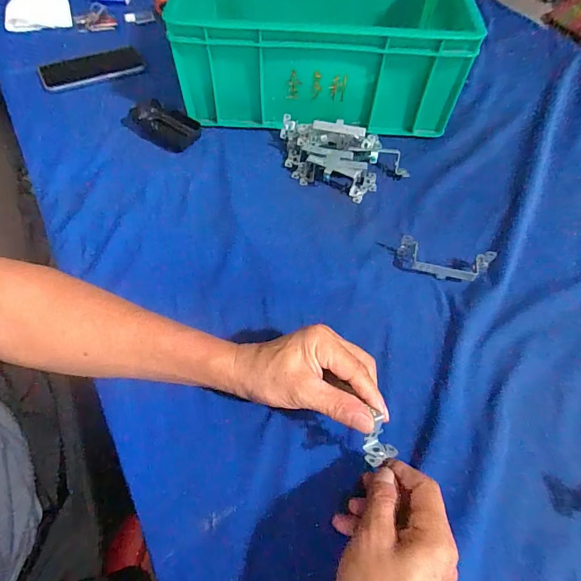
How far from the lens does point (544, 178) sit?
1.844 ft

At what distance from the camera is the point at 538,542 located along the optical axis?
0.309 metres

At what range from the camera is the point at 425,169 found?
1.839 feet

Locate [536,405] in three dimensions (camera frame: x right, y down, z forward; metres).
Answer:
(0.239, 0.112, 0.377)

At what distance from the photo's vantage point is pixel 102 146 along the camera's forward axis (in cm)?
57.0

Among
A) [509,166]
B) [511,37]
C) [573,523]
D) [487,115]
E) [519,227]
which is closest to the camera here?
[573,523]

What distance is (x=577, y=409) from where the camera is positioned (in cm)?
37.4

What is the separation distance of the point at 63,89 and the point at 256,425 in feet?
2.041

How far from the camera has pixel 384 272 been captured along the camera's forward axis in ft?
1.547

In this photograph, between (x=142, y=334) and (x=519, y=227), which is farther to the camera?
(x=519, y=227)

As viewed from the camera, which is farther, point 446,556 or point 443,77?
point 443,77

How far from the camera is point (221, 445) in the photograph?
1.168 ft

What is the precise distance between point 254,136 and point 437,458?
49.7 centimetres

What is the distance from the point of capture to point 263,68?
0.536 metres

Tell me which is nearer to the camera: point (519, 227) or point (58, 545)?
point (58, 545)

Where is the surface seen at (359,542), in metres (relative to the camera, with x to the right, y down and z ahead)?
(0.045, 0.167, 0.251)

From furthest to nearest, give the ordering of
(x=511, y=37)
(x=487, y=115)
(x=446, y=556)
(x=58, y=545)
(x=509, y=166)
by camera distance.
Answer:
1. (x=511, y=37)
2. (x=487, y=115)
3. (x=509, y=166)
4. (x=58, y=545)
5. (x=446, y=556)

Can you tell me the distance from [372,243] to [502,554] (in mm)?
335

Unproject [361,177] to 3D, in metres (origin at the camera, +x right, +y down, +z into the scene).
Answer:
(0.096, -0.153, 0.545)

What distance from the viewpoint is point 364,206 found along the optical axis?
0.528 metres

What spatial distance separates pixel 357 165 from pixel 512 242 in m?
0.221

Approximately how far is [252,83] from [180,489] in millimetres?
511

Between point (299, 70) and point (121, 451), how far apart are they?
0.507 meters
